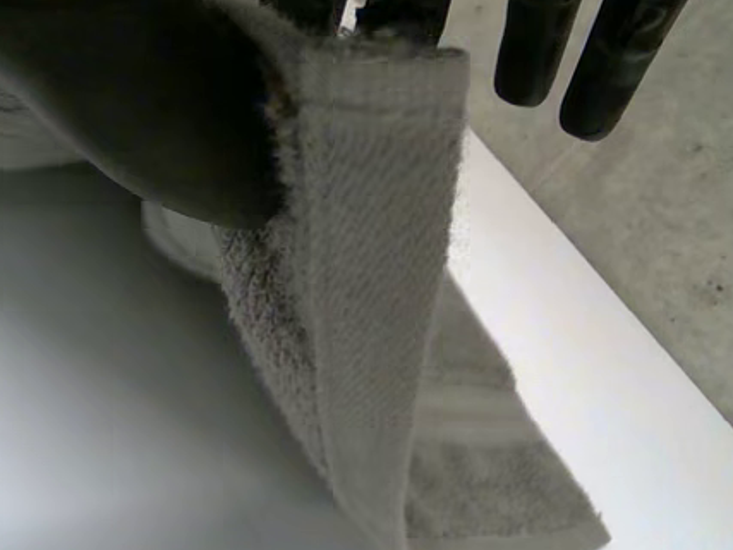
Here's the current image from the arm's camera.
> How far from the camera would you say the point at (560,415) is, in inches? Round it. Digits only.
21
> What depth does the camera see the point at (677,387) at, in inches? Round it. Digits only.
25
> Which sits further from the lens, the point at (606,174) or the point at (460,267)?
point at (606,174)
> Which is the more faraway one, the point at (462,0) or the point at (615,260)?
point at (462,0)
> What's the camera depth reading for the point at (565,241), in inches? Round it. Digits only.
29
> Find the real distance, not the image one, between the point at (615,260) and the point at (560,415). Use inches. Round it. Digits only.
10
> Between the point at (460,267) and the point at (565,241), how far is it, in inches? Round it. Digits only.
7
